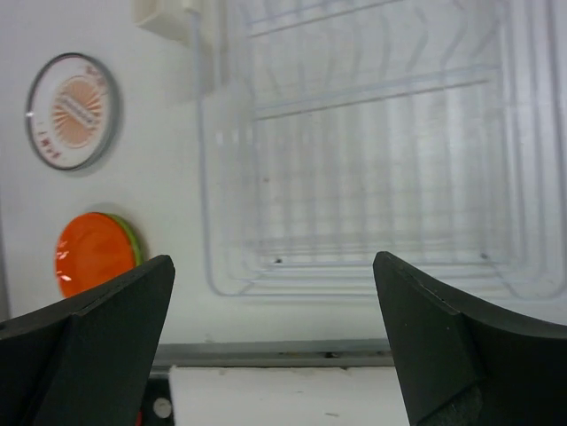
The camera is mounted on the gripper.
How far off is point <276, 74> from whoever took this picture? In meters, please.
Around 0.441 m.

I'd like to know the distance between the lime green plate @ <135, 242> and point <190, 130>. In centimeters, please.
Looks like 18.1 cm.

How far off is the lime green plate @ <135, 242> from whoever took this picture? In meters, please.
0.508 m.

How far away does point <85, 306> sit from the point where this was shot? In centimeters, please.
Point <85, 306> sits about 8.9 cm away.

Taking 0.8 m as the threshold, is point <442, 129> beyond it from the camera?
No.

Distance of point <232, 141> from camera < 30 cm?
No.

